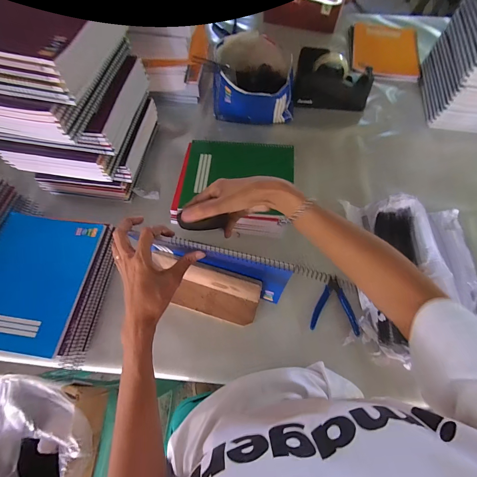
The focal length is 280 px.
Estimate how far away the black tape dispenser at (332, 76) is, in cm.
73.9
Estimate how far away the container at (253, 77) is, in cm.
73.4
